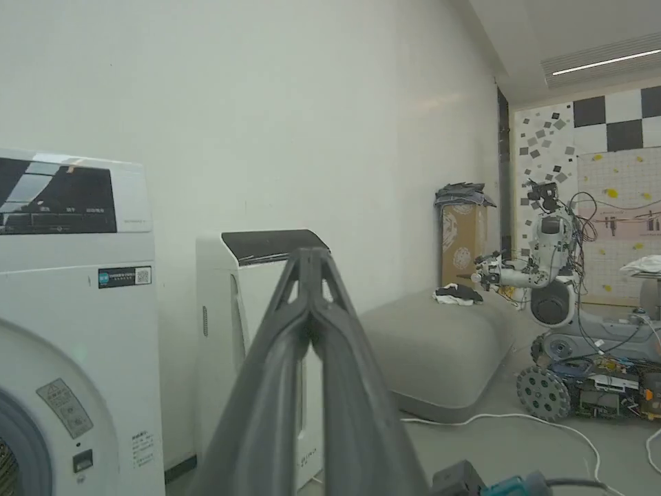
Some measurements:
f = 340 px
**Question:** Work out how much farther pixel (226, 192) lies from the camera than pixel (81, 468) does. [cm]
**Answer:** 65.2

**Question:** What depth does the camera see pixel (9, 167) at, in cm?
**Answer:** 34.3

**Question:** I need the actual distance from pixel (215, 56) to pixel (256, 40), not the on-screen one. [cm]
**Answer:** 19.7

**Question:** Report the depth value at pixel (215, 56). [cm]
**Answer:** 100.2

